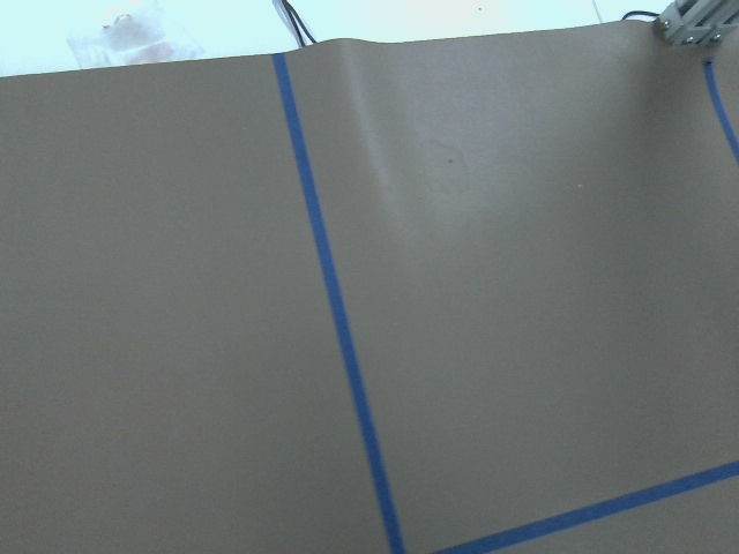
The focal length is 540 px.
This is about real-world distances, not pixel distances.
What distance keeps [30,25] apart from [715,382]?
0.701 metres

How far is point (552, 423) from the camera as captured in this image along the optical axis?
399 millimetres

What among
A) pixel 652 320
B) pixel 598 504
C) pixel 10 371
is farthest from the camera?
pixel 652 320

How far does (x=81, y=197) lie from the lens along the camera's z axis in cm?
38.5

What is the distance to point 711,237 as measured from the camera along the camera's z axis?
464mm

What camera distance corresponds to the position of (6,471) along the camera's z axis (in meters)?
0.335

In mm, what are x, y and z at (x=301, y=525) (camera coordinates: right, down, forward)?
(-45, 163, 354)

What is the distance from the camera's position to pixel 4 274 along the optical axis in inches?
14.33

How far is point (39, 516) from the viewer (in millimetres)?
332

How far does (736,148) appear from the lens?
49.2 cm

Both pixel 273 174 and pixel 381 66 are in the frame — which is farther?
pixel 381 66

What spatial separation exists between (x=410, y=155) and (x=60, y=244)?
268 millimetres

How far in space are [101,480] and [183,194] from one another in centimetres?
20.3

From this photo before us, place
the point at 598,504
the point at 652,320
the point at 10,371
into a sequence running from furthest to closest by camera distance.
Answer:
the point at 652,320
the point at 598,504
the point at 10,371

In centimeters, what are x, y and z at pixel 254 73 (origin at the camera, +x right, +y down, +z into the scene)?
(-9.3, -16.6, 43.2)

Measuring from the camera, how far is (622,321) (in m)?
0.430

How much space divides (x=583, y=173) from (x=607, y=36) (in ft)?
0.482

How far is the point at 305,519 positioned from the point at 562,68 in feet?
1.410

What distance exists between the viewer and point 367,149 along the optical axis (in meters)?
0.431

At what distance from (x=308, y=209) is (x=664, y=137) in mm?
328

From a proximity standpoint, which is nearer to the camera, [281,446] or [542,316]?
[281,446]

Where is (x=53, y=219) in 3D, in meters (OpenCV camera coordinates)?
(-0.223, -0.042, 0.378)

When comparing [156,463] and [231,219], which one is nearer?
[156,463]
